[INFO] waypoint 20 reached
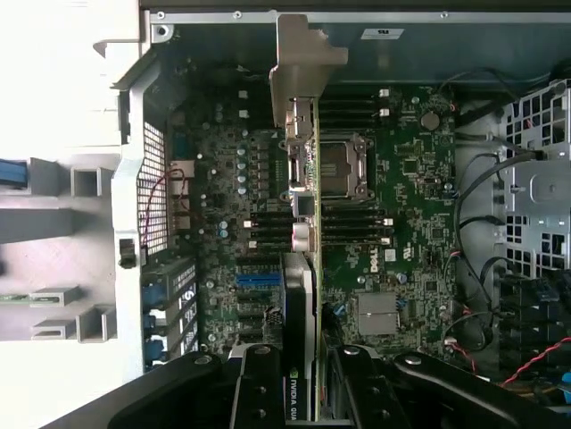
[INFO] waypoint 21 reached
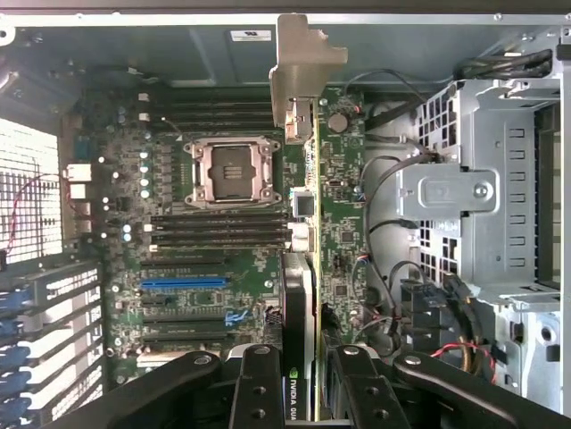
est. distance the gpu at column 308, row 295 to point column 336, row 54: 8.9 centimetres
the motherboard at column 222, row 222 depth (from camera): 37.6 centimetres
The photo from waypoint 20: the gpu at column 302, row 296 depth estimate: 13.4 centimetres
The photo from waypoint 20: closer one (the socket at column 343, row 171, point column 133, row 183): point column 133, row 183
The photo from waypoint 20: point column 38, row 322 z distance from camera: 39.2 centimetres
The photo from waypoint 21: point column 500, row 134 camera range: 30.4 centimetres
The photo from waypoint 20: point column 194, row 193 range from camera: 37.3 centimetres
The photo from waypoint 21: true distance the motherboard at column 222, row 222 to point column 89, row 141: 16.5 centimetres
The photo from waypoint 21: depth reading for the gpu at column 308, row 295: 13.4 centimetres
